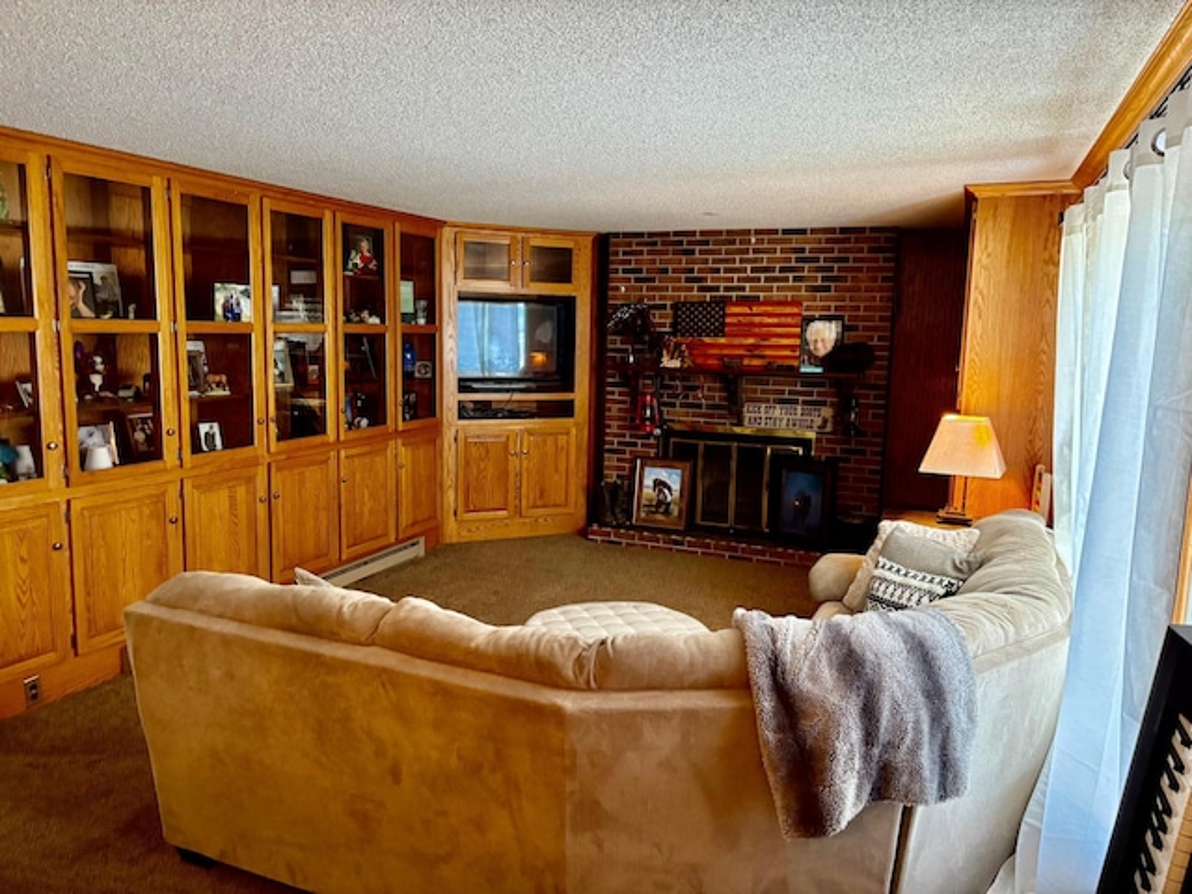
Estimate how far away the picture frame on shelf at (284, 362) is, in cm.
449.2
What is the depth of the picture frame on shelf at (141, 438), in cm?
370.3
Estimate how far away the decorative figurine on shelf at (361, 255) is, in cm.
496.1
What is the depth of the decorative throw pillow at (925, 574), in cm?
291.2
